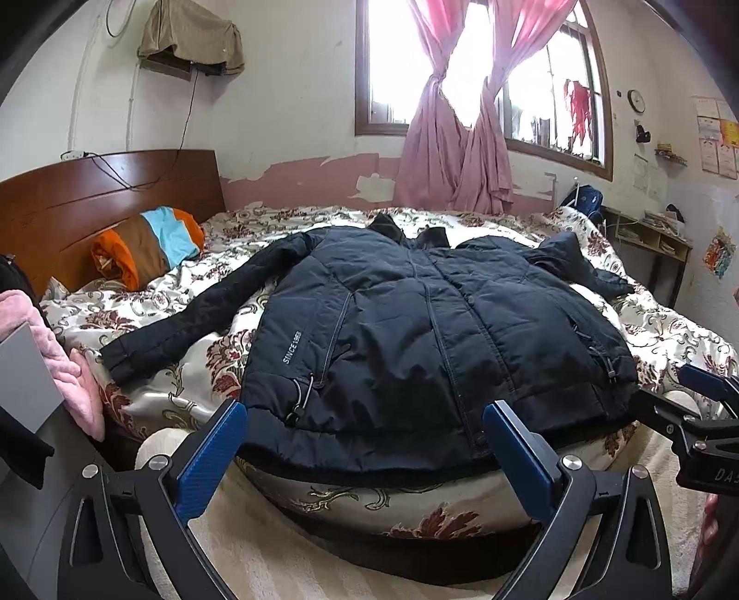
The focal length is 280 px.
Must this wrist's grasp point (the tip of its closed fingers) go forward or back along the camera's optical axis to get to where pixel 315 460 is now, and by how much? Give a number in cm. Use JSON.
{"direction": "forward", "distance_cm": 3.9}

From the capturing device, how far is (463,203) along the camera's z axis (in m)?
1.41

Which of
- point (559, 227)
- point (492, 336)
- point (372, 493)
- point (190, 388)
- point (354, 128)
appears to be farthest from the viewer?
point (354, 128)

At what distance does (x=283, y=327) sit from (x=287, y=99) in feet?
5.55

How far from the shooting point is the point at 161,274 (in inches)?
29.89

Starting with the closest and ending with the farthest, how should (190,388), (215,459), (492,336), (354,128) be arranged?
(215,459)
(492,336)
(190,388)
(354,128)

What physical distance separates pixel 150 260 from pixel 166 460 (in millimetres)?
961

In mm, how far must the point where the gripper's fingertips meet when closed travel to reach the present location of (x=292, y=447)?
77

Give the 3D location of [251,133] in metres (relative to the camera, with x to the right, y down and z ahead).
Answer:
(-0.688, -1.142, 1.354)

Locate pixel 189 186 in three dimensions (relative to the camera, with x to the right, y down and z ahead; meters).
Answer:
(-0.917, -0.706, 1.162)

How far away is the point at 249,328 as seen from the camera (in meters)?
0.34

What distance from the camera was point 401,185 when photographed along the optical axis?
1.44 metres

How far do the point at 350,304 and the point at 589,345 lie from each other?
0.911 ft

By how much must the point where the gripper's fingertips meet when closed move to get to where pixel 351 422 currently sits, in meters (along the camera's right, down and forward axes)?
(-0.009, 0.036, 0.061)

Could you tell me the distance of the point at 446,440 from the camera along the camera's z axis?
0.634 ft

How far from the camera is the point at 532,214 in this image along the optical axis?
1.32 meters

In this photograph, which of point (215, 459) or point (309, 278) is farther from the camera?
point (309, 278)

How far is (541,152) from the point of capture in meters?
1.25

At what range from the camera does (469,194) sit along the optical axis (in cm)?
137.6

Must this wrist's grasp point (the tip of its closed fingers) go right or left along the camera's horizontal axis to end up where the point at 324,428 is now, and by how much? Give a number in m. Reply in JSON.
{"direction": "left", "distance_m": 0.028}

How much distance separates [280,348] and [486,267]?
1.246ft

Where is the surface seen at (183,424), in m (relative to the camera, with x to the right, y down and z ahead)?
(-0.234, 0.133, 0.296)

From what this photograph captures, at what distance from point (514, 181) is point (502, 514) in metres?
1.70

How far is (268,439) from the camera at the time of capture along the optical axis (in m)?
0.16

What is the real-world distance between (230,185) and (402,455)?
186.1cm

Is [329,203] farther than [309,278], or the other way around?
[329,203]

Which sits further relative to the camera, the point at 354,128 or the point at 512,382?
the point at 354,128
